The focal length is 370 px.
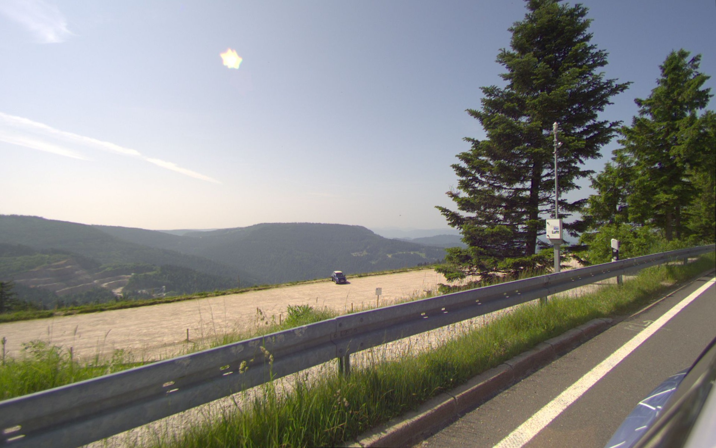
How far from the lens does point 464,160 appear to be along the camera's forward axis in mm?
16975

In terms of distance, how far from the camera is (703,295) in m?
7.92

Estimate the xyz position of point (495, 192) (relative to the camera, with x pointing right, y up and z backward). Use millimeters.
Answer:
(6790, 1244, -17652)

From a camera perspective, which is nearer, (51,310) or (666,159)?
(666,159)

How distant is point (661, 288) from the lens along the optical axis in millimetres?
8553

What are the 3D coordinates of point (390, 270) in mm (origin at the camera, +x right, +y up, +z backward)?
(6295, -8239, -63227)

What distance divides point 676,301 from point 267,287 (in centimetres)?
4760

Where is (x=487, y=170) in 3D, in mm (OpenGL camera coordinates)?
(5824, 2059, -16080)

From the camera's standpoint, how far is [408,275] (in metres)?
59.8

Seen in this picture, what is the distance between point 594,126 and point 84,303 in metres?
47.5

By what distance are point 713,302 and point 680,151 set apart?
25849 millimetres

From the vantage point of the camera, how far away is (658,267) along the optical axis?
10.8 meters

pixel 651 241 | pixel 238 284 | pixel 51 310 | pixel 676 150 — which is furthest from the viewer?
pixel 238 284

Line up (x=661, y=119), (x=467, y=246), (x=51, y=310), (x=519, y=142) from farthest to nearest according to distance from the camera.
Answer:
(x=51, y=310)
(x=661, y=119)
(x=467, y=246)
(x=519, y=142)

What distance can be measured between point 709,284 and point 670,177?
22.8 metres

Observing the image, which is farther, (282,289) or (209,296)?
(282,289)

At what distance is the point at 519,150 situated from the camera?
563 inches

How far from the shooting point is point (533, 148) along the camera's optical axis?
1327 centimetres

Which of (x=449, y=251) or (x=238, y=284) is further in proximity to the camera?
(x=238, y=284)

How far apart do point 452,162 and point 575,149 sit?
16.1 ft

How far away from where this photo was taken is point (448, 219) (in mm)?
16719

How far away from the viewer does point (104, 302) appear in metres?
40.7

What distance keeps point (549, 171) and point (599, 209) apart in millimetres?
10332
